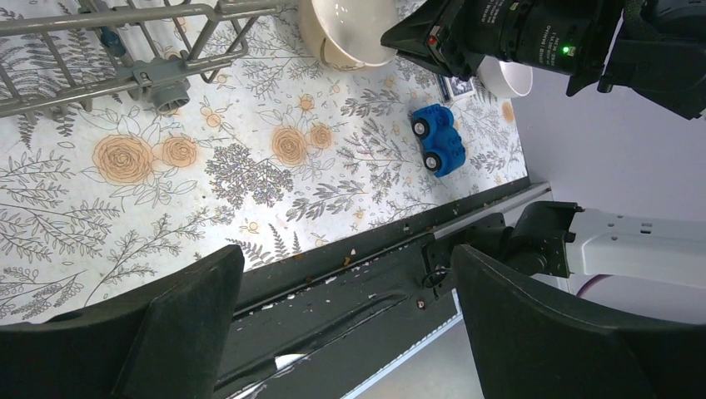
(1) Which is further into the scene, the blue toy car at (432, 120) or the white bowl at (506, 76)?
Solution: The white bowl.
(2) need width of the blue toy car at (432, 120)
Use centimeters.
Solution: 5.1 cm.
